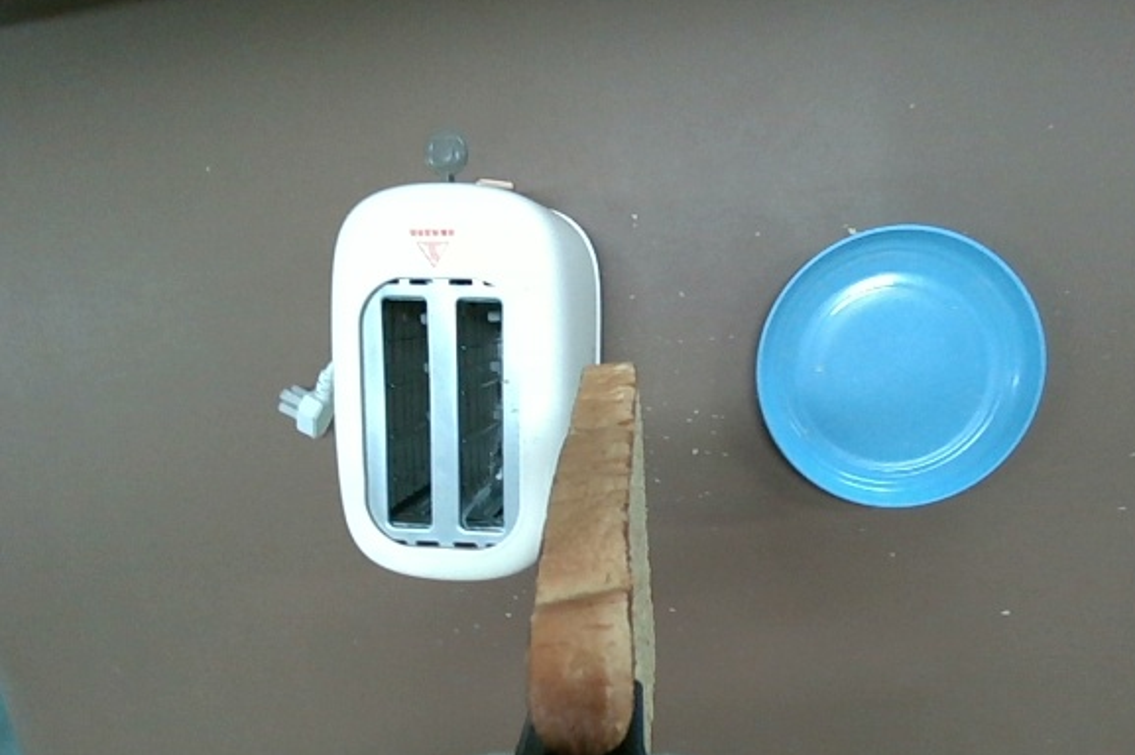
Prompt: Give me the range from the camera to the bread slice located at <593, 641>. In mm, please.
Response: Around 133 millimetres.

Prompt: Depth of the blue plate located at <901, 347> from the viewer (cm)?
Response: About 54.4 centimetres.

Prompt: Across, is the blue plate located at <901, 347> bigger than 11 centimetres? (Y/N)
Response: Y

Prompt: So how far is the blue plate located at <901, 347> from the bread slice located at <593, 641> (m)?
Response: Around 0.467 metres, point to point.

